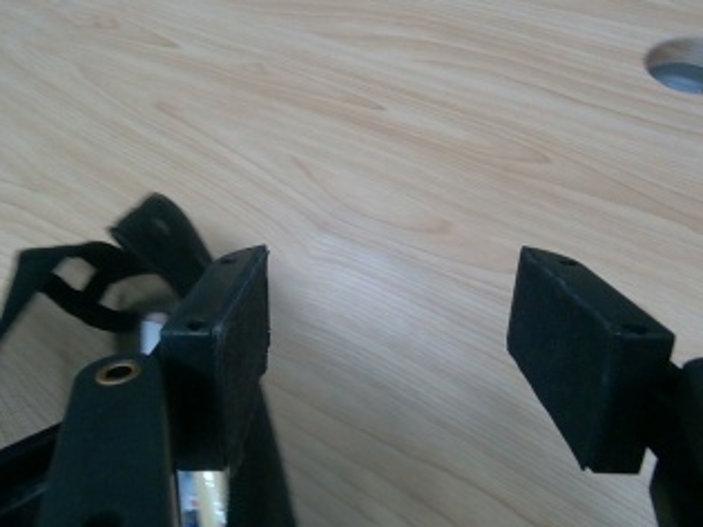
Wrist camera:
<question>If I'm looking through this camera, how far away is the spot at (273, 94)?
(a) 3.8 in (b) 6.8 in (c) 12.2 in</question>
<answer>c</answer>
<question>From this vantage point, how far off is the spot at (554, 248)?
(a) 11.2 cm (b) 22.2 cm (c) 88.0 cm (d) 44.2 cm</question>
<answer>b</answer>
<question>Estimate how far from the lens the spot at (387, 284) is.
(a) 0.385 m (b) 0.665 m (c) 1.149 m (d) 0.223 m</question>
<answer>d</answer>
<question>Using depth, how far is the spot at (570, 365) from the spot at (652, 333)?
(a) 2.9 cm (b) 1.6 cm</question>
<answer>b</answer>
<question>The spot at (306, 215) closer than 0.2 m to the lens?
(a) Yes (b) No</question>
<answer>b</answer>
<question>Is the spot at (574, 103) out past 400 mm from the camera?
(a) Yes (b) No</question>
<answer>b</answer>
